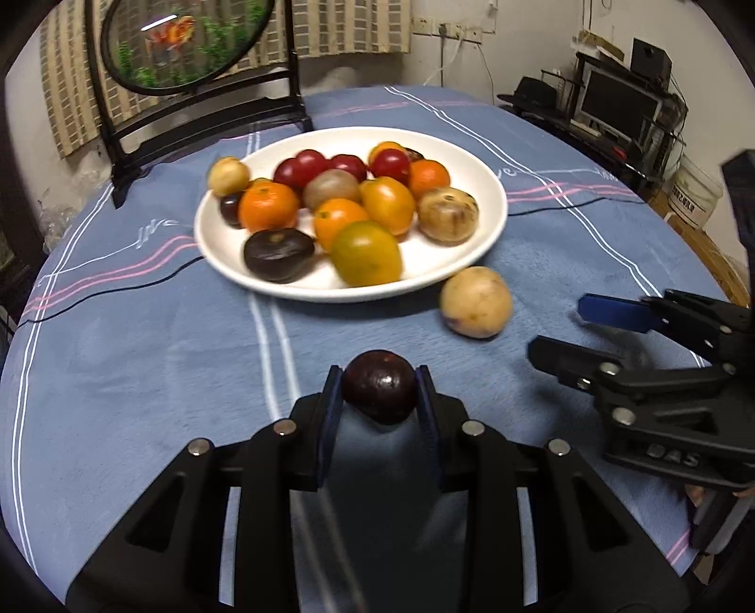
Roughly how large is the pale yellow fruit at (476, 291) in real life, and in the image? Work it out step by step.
Physical size ≈ 3.9 cm
Edges: (476, 266), (476, 337)
Size in the image = 337 - 266 = 71 px
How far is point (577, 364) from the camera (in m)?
0.101
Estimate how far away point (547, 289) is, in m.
0.185
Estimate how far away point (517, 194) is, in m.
0.260
